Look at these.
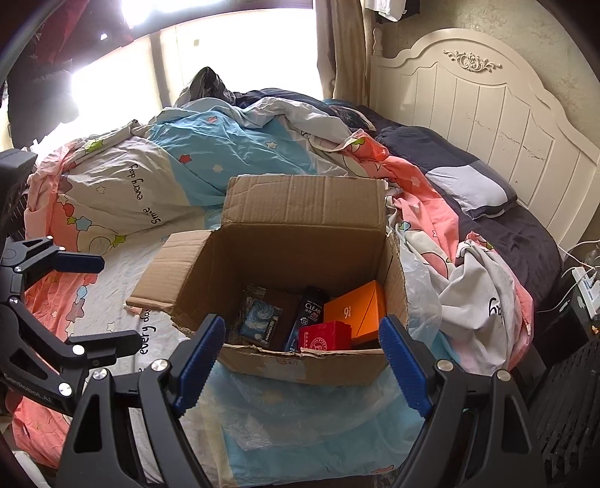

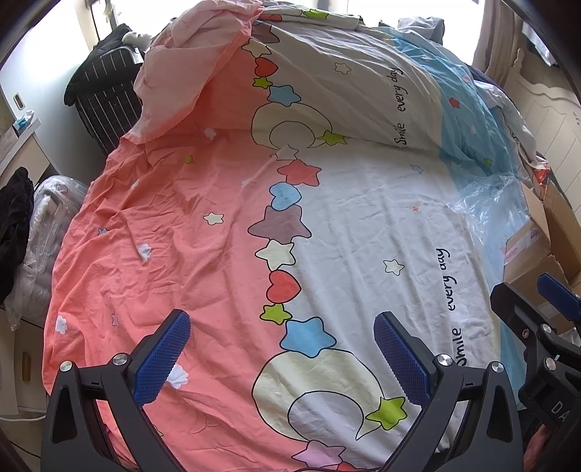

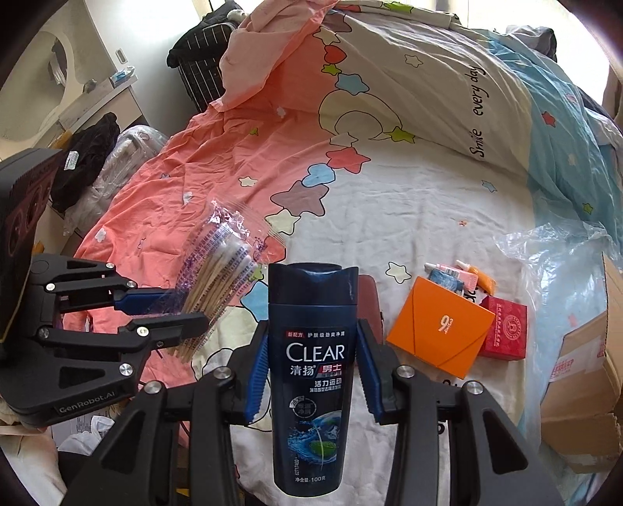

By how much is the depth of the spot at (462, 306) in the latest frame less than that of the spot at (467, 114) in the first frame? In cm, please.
47.8
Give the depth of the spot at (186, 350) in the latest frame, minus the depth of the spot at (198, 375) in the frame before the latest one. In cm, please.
-9.6
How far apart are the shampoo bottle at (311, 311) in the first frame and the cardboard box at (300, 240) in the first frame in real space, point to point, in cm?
11.4
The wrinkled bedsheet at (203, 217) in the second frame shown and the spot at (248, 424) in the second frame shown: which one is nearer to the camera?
spot at (248, 424) in the second frame shown
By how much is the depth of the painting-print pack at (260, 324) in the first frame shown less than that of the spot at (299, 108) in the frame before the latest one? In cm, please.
8.9
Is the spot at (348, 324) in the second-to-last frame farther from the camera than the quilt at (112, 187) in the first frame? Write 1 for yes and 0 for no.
0
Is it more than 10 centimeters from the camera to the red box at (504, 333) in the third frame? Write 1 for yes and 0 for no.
1
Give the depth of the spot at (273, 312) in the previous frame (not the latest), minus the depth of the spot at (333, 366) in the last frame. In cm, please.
18.7
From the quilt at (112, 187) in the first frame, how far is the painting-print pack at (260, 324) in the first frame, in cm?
58.3
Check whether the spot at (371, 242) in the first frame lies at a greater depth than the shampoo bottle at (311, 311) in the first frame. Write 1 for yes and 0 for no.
0
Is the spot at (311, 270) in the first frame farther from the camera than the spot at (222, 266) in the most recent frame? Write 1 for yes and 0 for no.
1
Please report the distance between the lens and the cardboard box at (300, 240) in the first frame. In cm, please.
31.5
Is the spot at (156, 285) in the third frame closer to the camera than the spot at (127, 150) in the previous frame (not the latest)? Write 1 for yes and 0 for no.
1
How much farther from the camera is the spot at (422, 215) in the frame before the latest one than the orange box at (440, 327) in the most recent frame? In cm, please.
14.9
